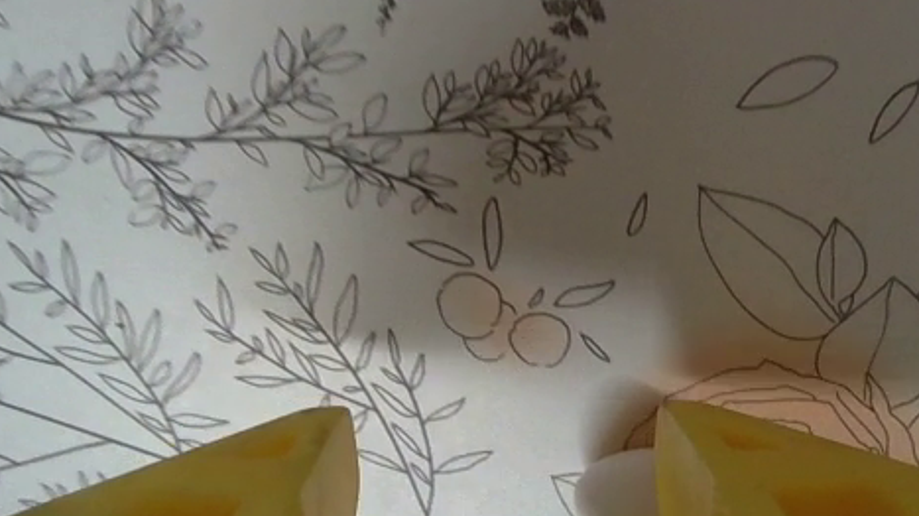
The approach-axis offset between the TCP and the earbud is 0.008 m.
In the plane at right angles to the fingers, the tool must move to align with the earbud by 0.016 m to the right and 0.019 m down.
